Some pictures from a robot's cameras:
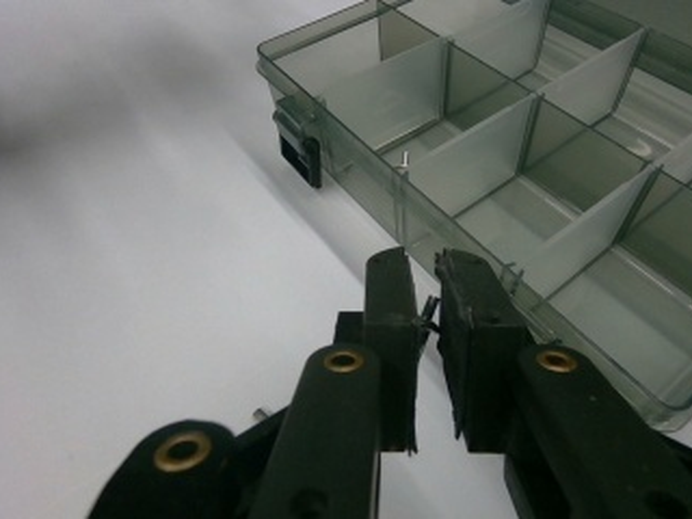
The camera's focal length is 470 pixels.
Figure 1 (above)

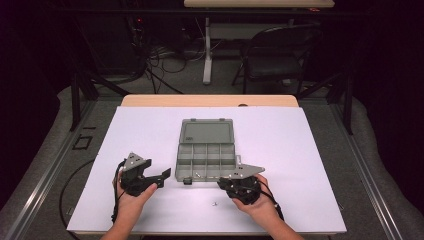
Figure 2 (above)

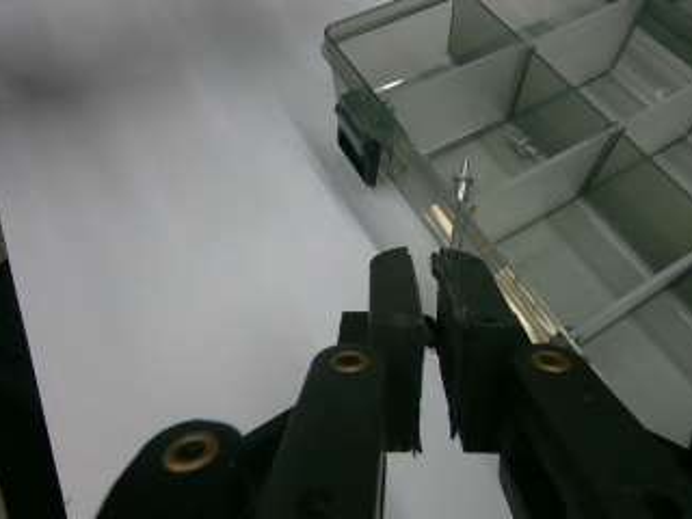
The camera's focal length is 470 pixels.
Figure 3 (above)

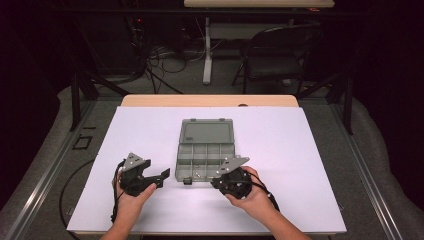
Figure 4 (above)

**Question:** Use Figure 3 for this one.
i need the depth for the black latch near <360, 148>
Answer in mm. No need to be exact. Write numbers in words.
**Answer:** One hundred seventy-nine millimetres.

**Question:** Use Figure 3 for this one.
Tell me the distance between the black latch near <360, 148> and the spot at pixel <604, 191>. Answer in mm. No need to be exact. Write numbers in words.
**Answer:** Ninety-five millimetres.

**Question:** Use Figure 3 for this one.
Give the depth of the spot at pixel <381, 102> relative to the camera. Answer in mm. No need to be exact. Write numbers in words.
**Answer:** One hundred sixty-four millimetres.

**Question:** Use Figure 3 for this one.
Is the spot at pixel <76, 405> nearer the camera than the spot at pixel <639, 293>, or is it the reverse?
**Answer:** The spot at pixel <639, 293>.

